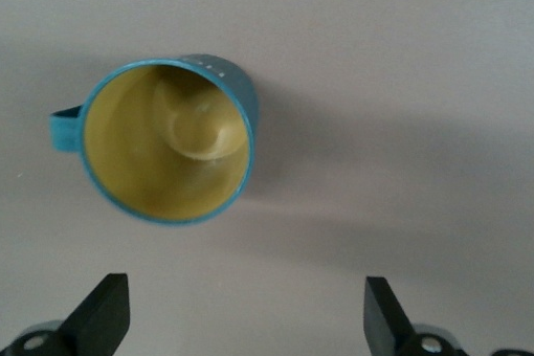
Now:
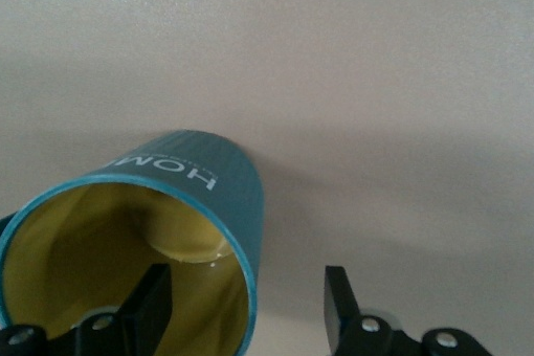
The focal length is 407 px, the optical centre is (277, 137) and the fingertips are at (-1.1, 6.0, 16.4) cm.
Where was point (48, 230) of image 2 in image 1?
[110, 107]
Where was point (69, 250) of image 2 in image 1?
[117, 132]
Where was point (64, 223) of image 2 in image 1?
[120, 103]
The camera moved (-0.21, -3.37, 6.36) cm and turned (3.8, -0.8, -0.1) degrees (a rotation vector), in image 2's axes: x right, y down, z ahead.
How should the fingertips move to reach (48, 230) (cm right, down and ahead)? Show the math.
Match in image 1: (110, 107)
Lens distortion: small
Without the rotation = (110, 107) rotated by (-3.8, 0.8, 0.1) degrees = (117, 134)
Disparity in y = 134 - 230 = -96 px
Pixels from centre = 134 - 137 = -3 px
Depth = (focal length * move down - pixels from centre * move ahead) / disparity = (407 * (-3.37) - (-3) * 6.36) / (-96) = (-1371.59 - (-19.08)) / (-96) = -1352.51 / (-96) = 14.1 cm
Right of the camera = (x - centre x) * depth / focal length = (48 - 277) * 14.1 / 407 = -7.9 cm
Down from the camera = (y - centre y) * depth / focal length = (230 - 137) * 14.1 / 407 = 3.2 cm
From the fingertips = (right, down, depth) - fingertips = (-7.9, 3.2, 14.1) - (-1.1, 6.0, 16.4) = (-6.8, -2.8, -2.3) cm
Between the fingers? no
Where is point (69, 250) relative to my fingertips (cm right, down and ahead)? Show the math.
Match in image 1: (117, 132)
Lens distortion: small
Without the rotation = (117, 132) rotated by (-3.8, 0.8, 0.1) degrees = (123, 159)
Disparity in y = 159 - 250 = -91 px
Pixels from centre = 159 - 137 = 22 px
Depth = (focal length * move down - pixels from centre * move ahead) / disparity = (407 * (-3.37) - 22 * 6.36) / (-91) = (-1371.59 - 139.92) / (-91) = -1511.51 / (-91) = 16.6 cm
Right of the camera = (x - centre x) * depth / focal length = (69 - 277) * 16.6 / 407 = -8.5 cm
Down from the camera = (y - centre y) * depth / focal length = (250 - 137) * 16.6 / 407 = 4.6 cm
From the fingertips = (right, down, depth) - fingertips = (-8.5, 4.6, 16.6) - (-1.1, 6.0, 16.4) = (-7.4, -1.4, 0.2) cm
Between the fingers? no
